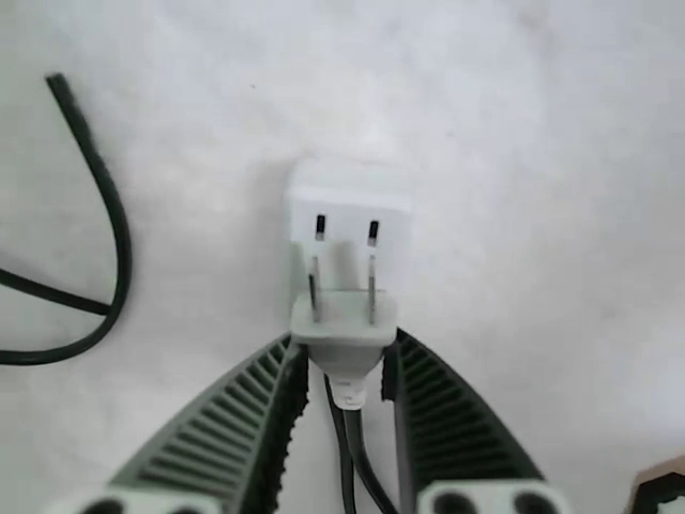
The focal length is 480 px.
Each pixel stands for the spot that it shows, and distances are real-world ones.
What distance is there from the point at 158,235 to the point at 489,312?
0.10m

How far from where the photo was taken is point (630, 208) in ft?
0.40

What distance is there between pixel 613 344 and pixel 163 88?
0.461ft

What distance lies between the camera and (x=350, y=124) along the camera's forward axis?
0.370 feet

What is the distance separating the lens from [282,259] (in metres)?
0.13

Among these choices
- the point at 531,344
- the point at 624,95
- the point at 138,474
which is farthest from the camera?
the point at 531,344

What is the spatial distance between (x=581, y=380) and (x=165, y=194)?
0.13 metres

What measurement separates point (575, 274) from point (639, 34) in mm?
60

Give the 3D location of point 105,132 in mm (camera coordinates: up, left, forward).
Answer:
(30, 57, 117)

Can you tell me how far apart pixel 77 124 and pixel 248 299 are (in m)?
0.06

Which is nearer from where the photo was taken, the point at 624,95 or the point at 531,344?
the point at 624,95

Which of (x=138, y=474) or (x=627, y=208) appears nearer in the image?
(x=138, y=474)

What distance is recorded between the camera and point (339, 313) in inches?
4.47

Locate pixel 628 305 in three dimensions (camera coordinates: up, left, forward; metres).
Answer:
(-0.014, -0.080, 0.136)

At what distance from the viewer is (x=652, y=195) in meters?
0.12

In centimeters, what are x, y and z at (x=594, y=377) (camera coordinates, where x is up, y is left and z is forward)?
(-3.7, -7.8, 15.0)

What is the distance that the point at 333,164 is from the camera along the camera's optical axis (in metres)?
0.11

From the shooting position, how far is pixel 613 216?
12.2cm

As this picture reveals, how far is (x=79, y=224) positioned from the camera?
0.429ft

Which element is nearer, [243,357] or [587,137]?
[587,137]

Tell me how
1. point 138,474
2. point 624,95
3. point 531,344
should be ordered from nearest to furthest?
point 138,474 < point 624,95 < point 531,344

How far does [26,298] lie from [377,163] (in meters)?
0.11

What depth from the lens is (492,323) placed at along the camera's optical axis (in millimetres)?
141
